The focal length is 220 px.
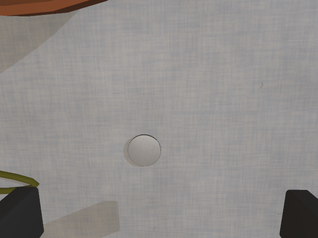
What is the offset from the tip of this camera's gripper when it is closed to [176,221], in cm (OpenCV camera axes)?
(1.2, 3.3, 6.0)

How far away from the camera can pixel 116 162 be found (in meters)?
0.147

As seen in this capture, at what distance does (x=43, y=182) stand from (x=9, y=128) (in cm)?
4.3

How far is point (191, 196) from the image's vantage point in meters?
0.150

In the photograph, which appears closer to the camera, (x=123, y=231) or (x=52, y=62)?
(x=52, y=62)

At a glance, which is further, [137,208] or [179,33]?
[137,208]

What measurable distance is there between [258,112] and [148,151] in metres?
0.074

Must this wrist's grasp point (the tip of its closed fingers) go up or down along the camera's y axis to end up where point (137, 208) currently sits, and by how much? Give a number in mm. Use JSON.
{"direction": "down", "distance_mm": 23}

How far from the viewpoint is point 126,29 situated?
128 mm

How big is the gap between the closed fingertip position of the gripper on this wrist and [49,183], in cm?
9.6

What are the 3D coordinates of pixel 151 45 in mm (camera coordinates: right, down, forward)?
(-5, -44, 130)

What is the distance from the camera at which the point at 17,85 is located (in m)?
0.138

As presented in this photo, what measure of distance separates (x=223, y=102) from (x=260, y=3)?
60mm

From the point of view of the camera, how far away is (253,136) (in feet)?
0.459

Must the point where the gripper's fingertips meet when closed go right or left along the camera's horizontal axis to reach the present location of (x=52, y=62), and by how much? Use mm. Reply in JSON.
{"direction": "left", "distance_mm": 67}

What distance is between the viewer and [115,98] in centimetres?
13.8

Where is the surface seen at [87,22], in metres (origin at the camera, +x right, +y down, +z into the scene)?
(-0.042, -0.057, 0.128)

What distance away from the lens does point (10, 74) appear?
13.6cm

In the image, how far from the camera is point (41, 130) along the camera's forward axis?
0.472ft

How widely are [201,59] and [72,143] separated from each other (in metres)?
0.100

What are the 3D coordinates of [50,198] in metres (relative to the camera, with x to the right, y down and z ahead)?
(-0.077, 0.057, 0.154)

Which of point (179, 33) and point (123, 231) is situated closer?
point (179, 33)

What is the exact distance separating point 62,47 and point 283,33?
5.16 inches

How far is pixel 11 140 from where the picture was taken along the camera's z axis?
5.74 inches

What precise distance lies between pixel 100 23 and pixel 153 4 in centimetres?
3.3
